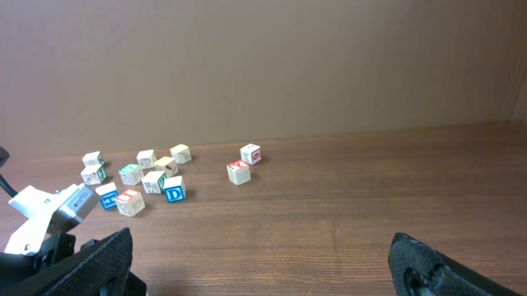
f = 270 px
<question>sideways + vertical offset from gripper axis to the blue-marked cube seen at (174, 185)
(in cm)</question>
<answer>The alignment correction needed for the blue-marked cube seen at (174, 185) in the gripper's own frame is 14.3 centimetres to the left and 16.7 centimetres down.</answer>
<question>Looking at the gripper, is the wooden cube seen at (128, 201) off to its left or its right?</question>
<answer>Left.</answer>
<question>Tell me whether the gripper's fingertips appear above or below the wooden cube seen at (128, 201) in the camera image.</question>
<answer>In the camera image, the gripper's fingertips are below the wooden cube seen at (128, 201).</answer>
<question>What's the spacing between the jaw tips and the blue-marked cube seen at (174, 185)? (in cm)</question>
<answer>The fingertips are 37.1 centimetres from the blue-marked cube seen at (174, 185).</answer>
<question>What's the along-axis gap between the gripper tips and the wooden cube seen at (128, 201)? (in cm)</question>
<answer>Estimated 26.9 centimetres.</answer>
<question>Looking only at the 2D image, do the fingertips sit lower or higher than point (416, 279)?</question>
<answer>The fingertips are higher in the 2D image.</answer>
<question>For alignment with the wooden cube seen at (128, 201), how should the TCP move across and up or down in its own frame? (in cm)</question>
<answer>The in-plane displacement from the gripper axis to the wooden cube seen at (128, 201) amounts to 20.8 centimetres to the left and 17.7 centimetres down.</answer>
